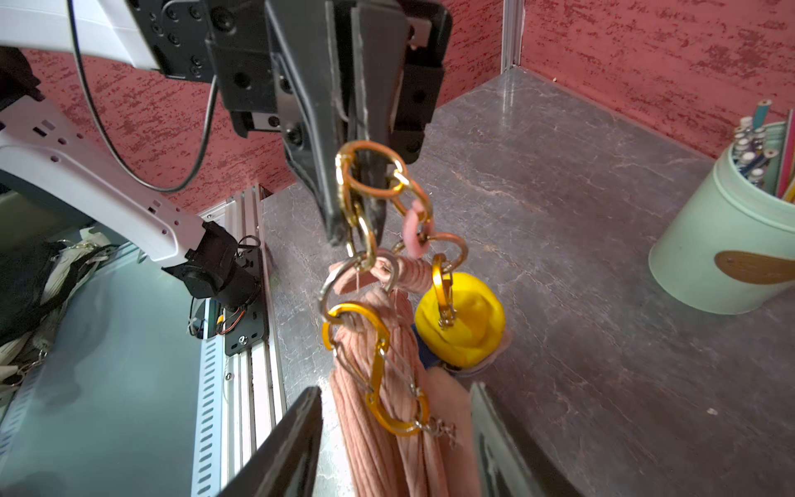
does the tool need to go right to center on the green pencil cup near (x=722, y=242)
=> Yes
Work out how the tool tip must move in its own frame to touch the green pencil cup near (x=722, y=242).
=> Right: 0.308 m / down: 0.028 m / forward: 0.174 m
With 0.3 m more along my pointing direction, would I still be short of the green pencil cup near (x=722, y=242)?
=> No
